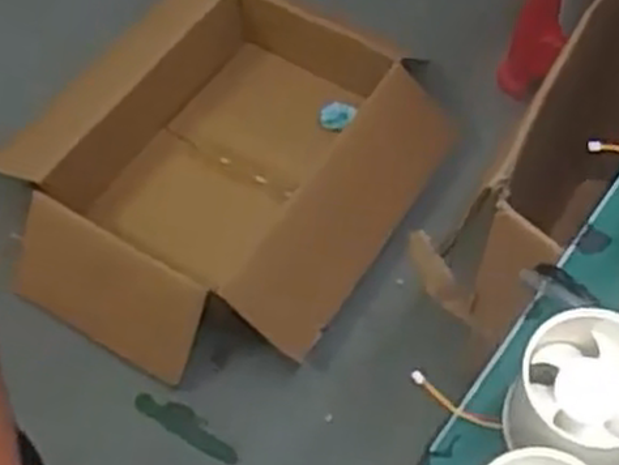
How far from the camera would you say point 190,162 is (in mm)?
1342

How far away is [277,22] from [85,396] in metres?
0.562

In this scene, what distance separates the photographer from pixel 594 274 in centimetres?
40.6

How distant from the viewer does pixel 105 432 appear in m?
1.176

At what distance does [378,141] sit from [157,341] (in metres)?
0.374

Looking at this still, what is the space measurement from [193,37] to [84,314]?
1.544ft

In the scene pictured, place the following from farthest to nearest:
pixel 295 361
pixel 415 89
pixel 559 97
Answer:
pixel 415 89, pixel 295 361, pixel 559 97

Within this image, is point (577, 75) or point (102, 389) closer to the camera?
point (577, 75)

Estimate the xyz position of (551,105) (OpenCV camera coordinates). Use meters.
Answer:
(0.226, -0.119, 0.885)

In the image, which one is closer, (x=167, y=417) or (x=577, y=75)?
(x=577, y=75)

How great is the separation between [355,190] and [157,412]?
1.174ft

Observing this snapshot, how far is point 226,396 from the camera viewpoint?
46.13 inches

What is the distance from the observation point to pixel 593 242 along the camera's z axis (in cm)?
42.3

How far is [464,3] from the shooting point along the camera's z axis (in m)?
1.782

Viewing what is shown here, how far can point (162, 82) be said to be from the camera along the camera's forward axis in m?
1.450

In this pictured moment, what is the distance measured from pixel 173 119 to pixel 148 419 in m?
0.441

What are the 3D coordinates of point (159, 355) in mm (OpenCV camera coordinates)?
(-173, 142, 1167)

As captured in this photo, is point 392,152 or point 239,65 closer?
point 392,152

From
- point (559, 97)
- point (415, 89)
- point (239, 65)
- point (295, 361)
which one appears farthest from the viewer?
point (239, 65)

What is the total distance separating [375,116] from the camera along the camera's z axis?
1.292 metres

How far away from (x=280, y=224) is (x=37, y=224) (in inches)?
11.52

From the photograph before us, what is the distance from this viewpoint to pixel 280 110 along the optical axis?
1.383 m

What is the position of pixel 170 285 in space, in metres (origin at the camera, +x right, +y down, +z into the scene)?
(-0.158, 0.059, 1.140)
